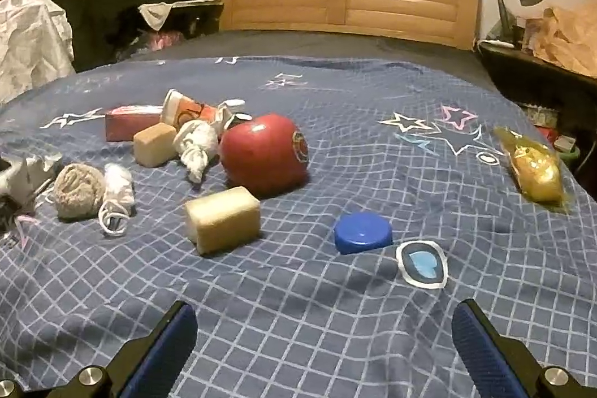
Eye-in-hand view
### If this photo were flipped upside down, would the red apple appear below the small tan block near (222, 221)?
yes

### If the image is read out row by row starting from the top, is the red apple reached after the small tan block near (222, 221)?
no

